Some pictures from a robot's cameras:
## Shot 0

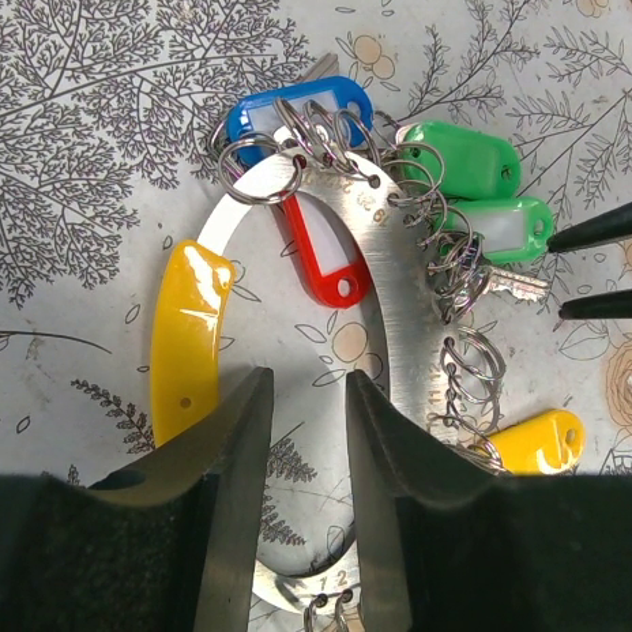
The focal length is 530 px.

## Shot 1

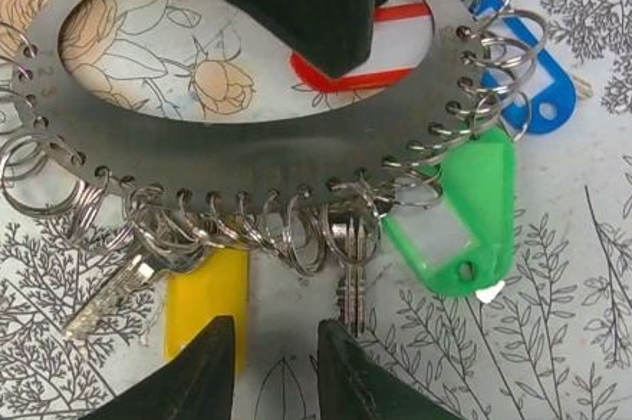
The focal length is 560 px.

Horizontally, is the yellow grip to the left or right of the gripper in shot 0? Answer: left
